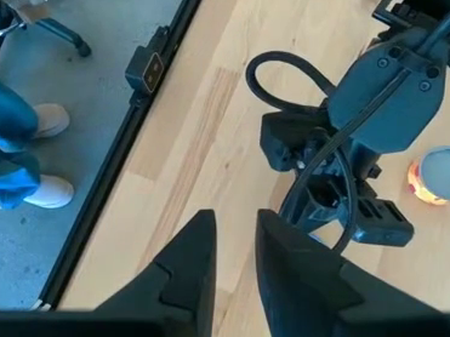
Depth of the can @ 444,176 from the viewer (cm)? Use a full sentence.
The estimated depth of the can @ 444,176 from the camera is 44.1 centimetres.
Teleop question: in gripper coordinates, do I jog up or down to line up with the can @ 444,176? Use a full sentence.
In gripper coordinates, the vertical direction toward the can @ 444,176 is down.
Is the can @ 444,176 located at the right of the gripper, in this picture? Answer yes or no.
yes
